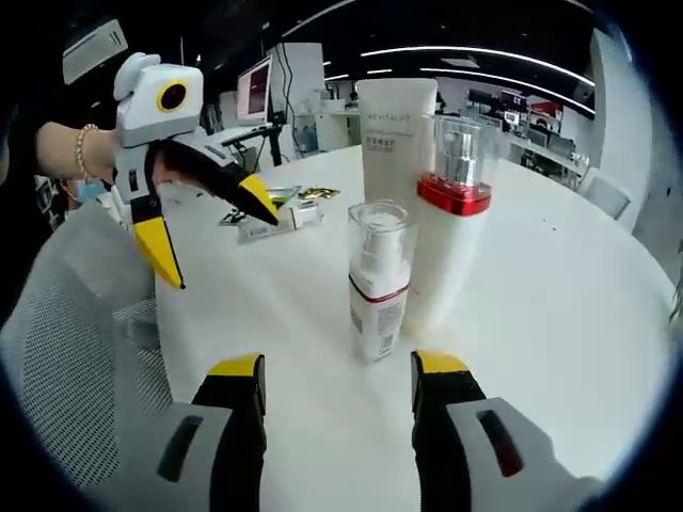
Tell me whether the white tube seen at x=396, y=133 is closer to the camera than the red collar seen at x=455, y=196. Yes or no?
No
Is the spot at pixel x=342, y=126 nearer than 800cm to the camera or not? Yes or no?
Yes
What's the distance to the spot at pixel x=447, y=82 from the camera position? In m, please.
Approx. 3.749m
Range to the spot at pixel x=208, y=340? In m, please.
Approx. 0.185m
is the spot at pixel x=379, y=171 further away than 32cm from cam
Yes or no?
No
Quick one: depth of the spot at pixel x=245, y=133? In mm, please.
Approx. 579mm
